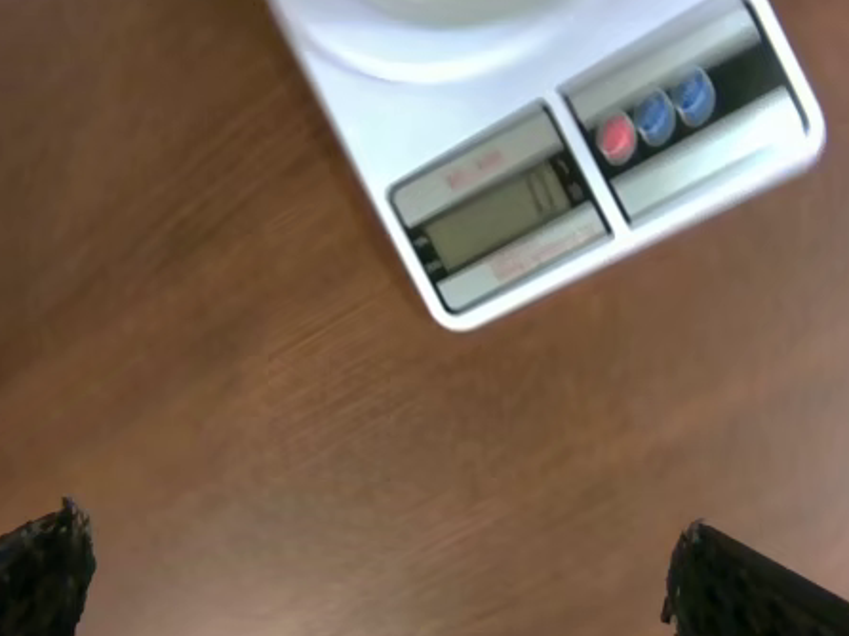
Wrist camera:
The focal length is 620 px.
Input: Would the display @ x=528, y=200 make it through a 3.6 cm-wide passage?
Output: yes
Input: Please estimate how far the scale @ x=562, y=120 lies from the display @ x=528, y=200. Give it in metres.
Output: 0.031 m
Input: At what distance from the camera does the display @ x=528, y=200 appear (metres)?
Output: 0.231 m
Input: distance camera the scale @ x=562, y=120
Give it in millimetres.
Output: 226 mm
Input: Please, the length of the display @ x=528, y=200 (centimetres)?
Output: 5.2 cm
